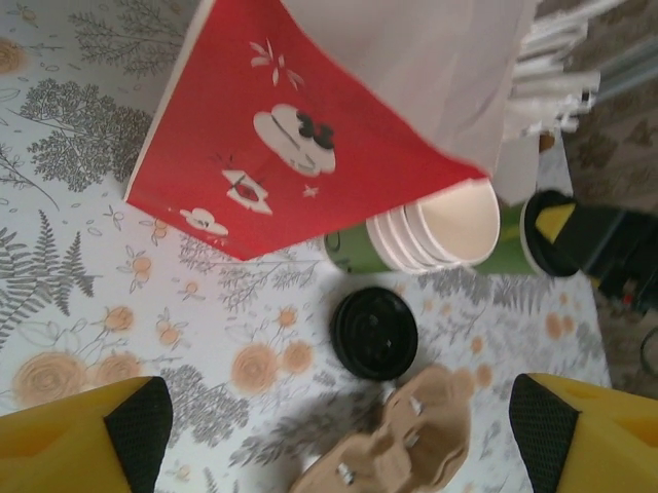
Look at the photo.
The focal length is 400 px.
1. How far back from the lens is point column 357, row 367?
36.7 centimeters
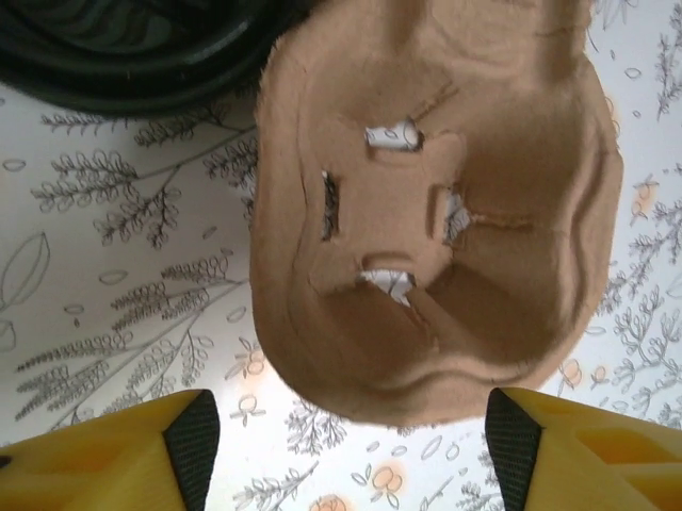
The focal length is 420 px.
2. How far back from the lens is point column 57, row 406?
11.6 centimeters
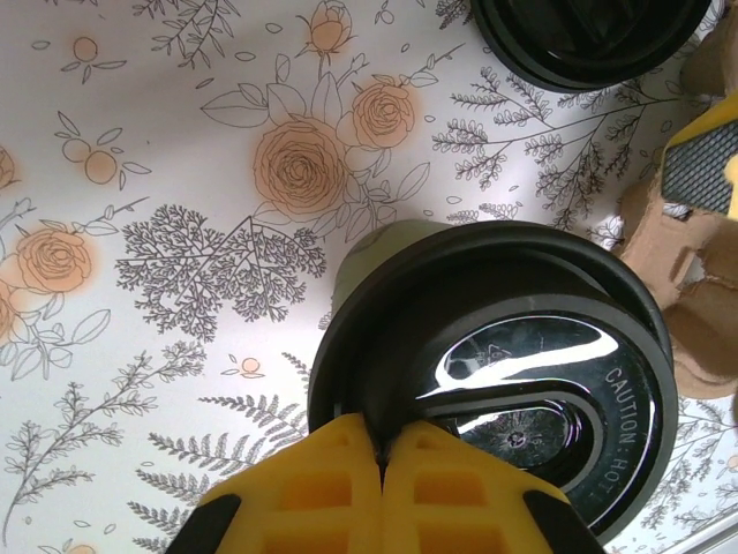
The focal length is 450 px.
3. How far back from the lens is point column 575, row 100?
20.3 centimeters
